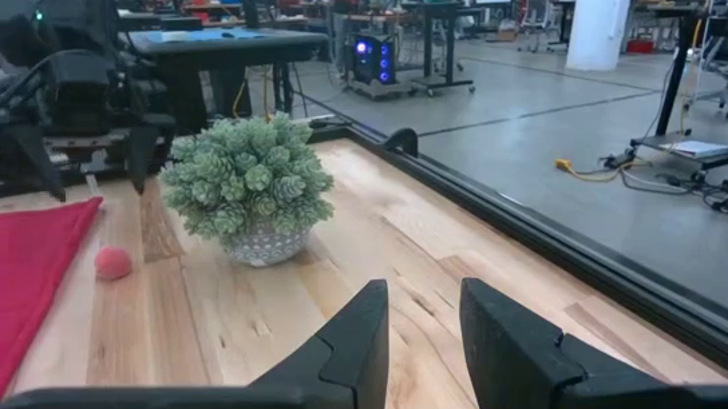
Point <517, 253> — depth in cm?
=> 44.4 centimetres
From where this photo was taken, how far away is the grey concrete floor seen at <596, 98> in cm?
=> 442.1 centimetres
From the camera, how far is point <222, 281> in cm?
=> 41.4 centimetres
Camera-wise, point <645, 139> or point <357, 285>, which is closer?
=> point <357, 285>
